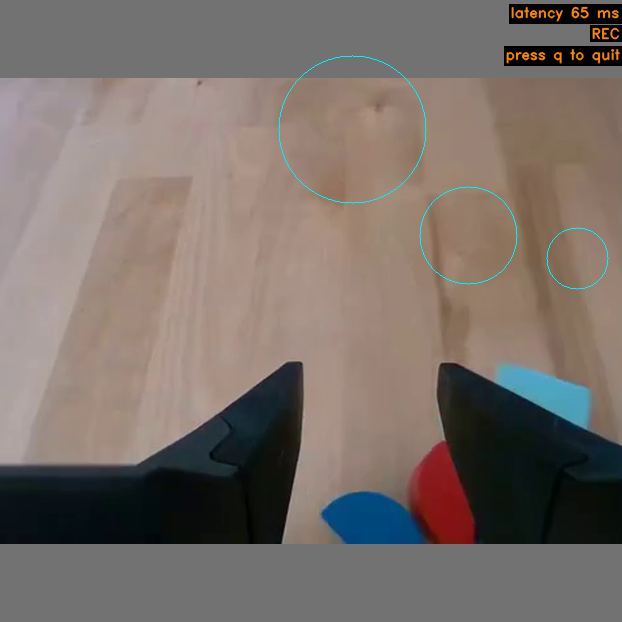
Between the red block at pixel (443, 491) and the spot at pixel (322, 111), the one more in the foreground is the red block at pixel (443, 491).
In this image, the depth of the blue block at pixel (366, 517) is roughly 5 inches.
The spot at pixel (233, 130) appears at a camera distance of 11 inches.
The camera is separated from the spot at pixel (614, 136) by 10 inches.
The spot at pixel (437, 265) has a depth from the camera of 8 inches.
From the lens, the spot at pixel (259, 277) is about 9 inches away.
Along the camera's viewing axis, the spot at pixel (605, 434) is 7 inches out.
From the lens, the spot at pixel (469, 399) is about 3 inches away.
